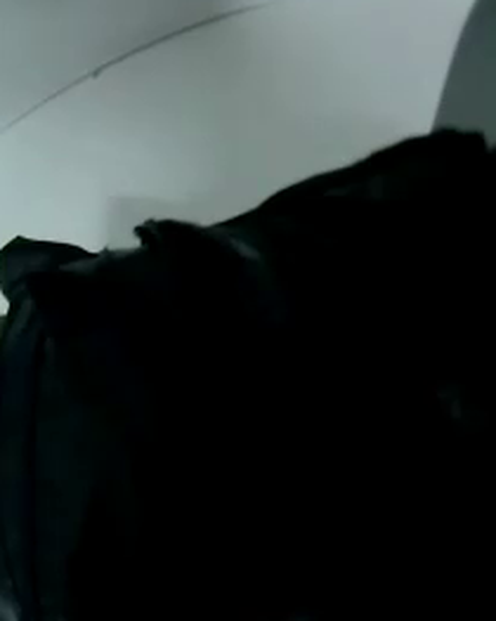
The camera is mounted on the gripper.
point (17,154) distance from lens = 14.2 centimeters
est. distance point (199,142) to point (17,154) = 7.9 centimeters
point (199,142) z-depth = 13.6 centimeters
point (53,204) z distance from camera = 13.9 centimeters
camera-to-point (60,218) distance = 13.9 centimeters
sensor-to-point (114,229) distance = 13.7 centimeters
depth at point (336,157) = 13.3 centimeters
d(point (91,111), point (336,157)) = 9.6 centimeters
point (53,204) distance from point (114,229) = 3.1 centimeters
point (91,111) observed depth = 13.9 centimeters
